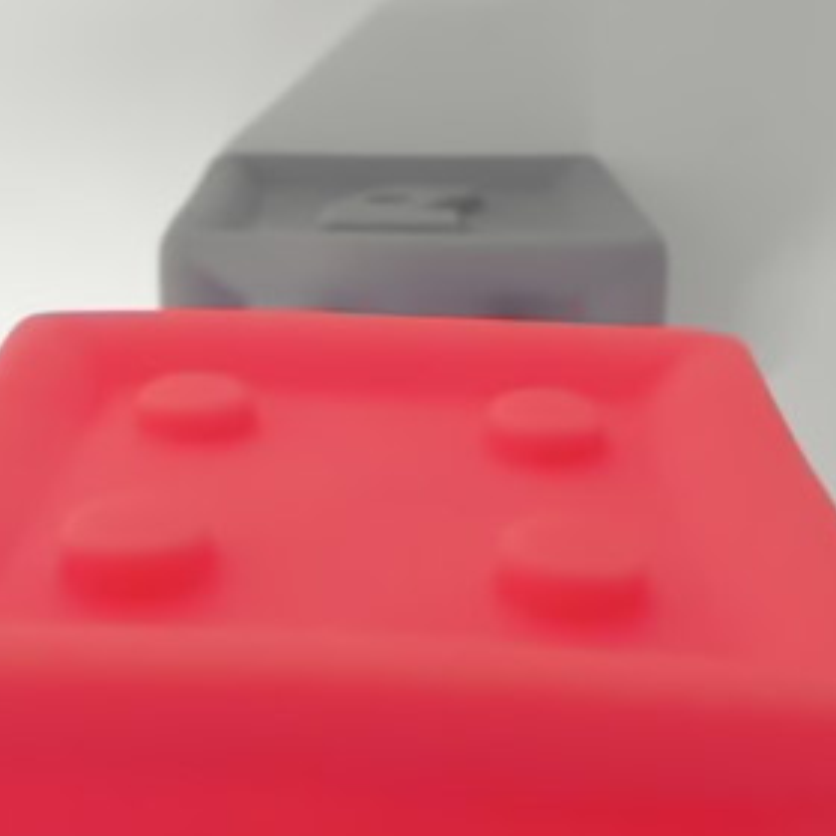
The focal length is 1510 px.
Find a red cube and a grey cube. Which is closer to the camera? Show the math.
Red cube: at (294, 691), depth ≈ 6.7 cm
Grey cube: at (521, 237), depth ≈ 16.2 cm
Comparison: 6.7 < 16.2
Closer to the camera: red cube
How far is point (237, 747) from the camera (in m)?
0.067
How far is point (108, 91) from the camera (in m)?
0.207
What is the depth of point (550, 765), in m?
0.067
